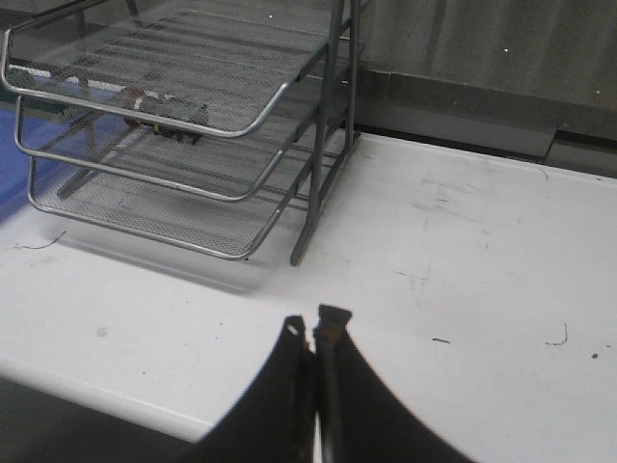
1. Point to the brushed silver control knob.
Not in the image.
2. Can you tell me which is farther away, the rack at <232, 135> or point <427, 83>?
Point <427, 83>.
